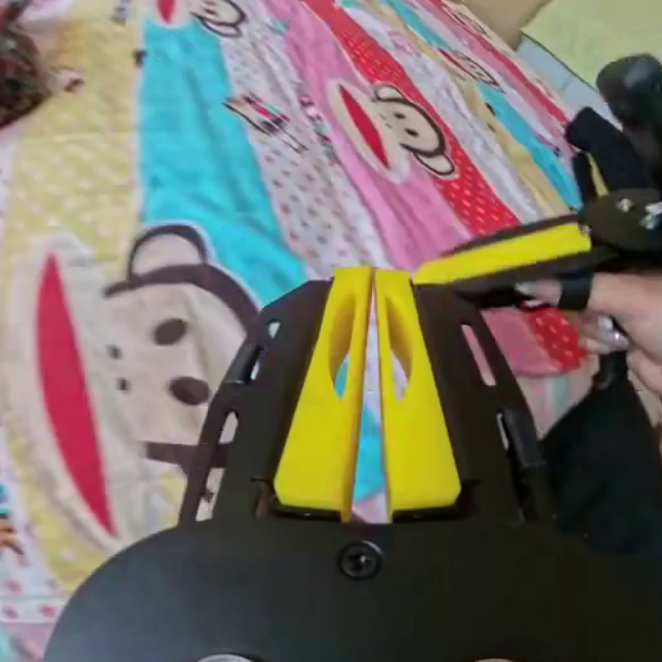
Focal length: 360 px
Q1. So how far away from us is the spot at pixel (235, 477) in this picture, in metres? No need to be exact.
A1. About 0.07 m

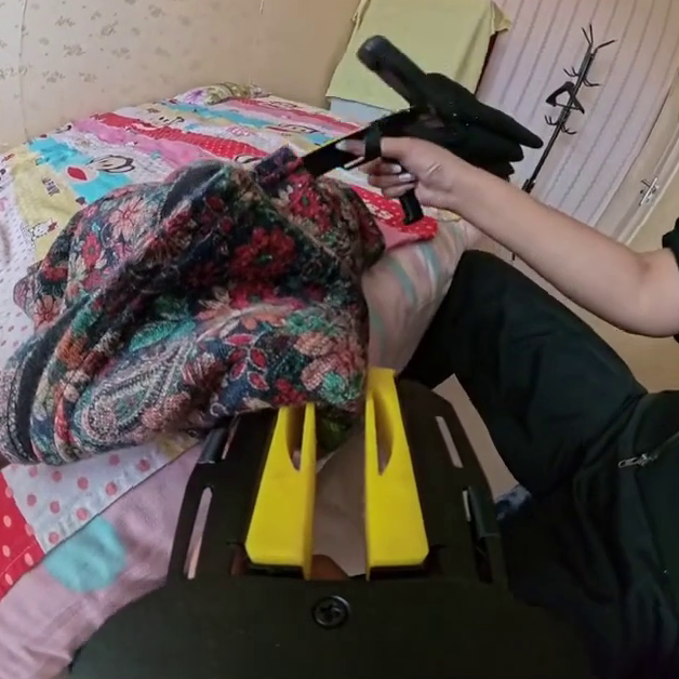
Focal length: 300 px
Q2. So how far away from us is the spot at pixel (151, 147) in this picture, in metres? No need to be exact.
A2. About 0.71 m

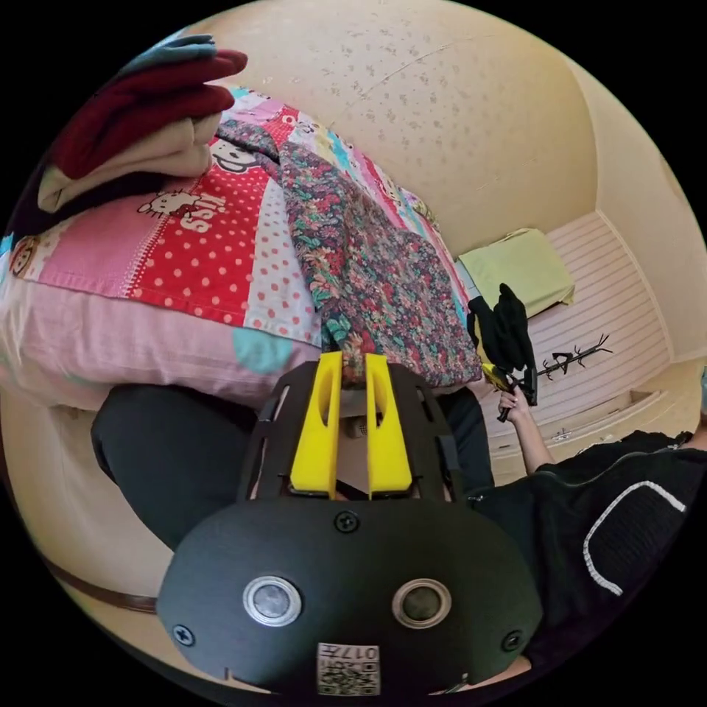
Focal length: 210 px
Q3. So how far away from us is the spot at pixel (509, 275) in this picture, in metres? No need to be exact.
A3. About 2.11 m

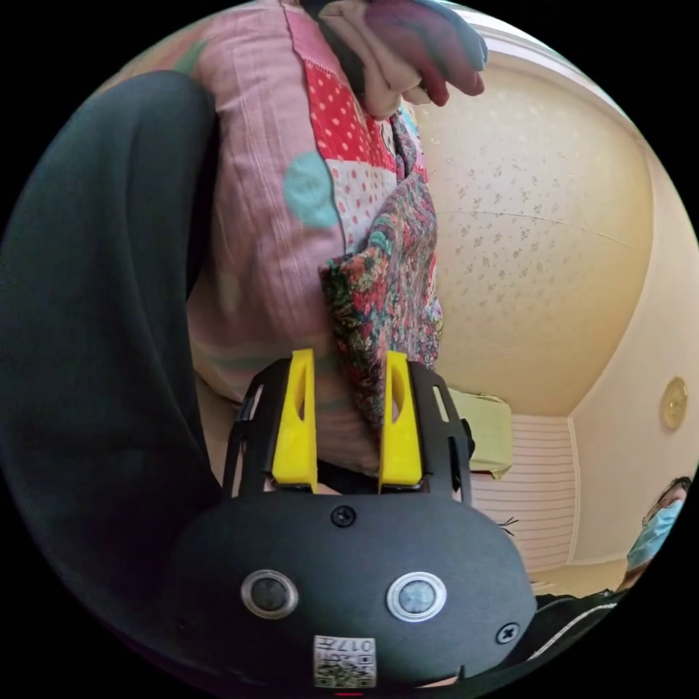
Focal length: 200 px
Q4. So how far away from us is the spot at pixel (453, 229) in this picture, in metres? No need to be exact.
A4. About 1.50 m

